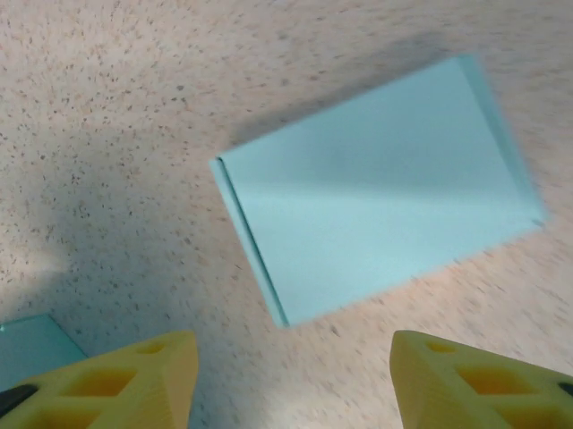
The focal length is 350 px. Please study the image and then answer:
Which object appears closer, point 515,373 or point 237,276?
point 515,373

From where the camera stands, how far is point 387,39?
0.760ft

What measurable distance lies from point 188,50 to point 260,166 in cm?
11.5

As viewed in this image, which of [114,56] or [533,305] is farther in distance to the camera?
[114,56]

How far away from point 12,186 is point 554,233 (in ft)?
1.199

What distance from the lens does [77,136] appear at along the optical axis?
0.802 ft

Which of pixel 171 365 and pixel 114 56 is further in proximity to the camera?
pixel 114 56

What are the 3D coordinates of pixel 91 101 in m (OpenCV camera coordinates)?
(-0.138, -0.082, 0.245)

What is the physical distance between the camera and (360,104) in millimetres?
189

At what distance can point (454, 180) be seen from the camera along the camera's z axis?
183 mm

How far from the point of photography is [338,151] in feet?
0.619

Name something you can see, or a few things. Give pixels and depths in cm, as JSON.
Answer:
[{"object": "flat teal panel", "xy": [376, 192], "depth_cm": 18.6}]

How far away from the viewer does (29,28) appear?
25.1 cm

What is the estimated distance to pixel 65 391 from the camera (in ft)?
0.207

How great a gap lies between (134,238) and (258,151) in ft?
0.364

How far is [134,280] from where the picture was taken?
0.774 feet

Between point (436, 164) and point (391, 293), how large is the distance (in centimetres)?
8.7

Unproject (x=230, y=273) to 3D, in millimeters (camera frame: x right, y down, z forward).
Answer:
(-38, 37, 231)
